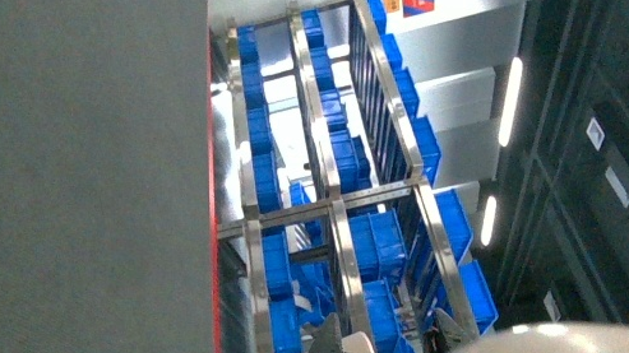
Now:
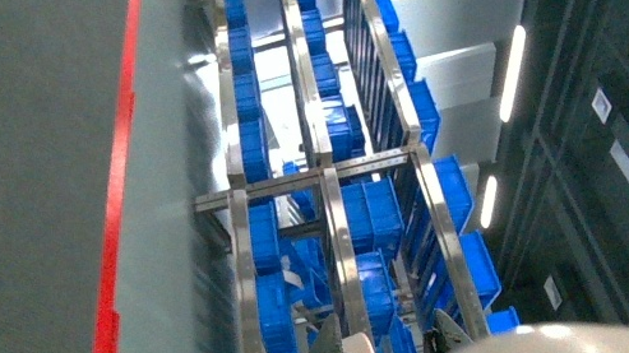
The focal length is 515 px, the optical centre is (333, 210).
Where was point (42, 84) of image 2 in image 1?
[181, 239]
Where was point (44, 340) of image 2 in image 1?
out of view
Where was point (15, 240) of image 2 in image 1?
out of view
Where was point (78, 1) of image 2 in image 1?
[187, 161]
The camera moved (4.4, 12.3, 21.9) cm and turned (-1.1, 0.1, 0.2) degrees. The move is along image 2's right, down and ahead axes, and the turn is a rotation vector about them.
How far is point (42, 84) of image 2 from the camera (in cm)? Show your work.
In image 1: (181, 239)
Lens distortion: small
With the camera's turn undone = (181, 239) rotated by (1.1, -0.1, -0.2) degrees = (180, 230)
Disparity in y = 230 − 84 = 146 px
Pixels from centre = 230 − 210 = 20 px
Depth = (focal length × move down − pixels from centre × move ahead) / disparity = (515 × 12.3 − 20 × 21.9) / 146 = (6334.5 − 438) / 146 = 5896.5 / 146 = 40.4 cm
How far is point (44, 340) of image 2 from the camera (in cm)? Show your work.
In image 1: out of view, so can't triangulate
Depth ≈ 32.6 cm
